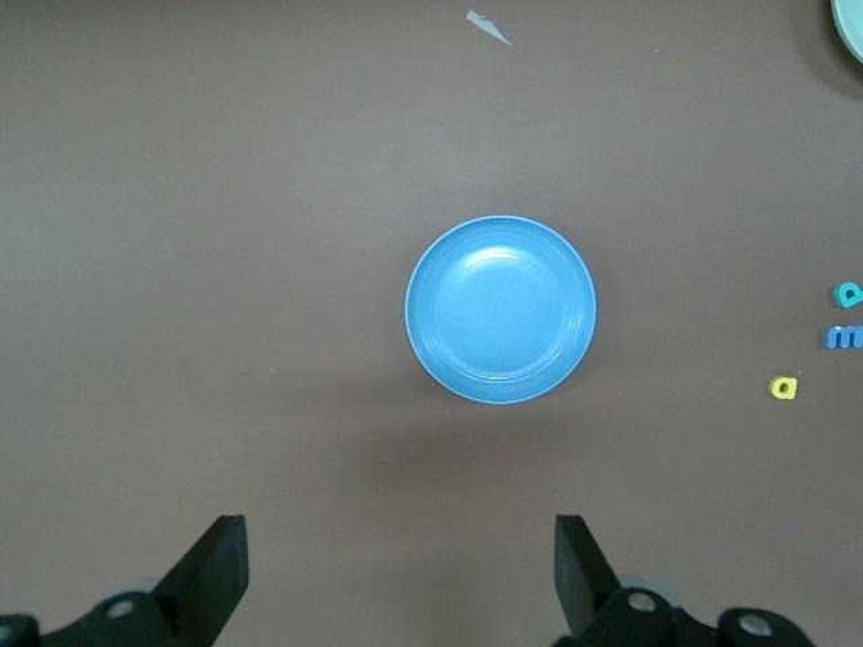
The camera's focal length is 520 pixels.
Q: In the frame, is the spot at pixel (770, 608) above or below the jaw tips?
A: Below
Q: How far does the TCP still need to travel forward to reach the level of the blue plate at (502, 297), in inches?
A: Around 16 inches
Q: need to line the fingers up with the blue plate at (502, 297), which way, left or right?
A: Right
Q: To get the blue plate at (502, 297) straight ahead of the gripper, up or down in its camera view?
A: Up
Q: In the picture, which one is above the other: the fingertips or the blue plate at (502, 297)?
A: The blue plate at (502, 297)
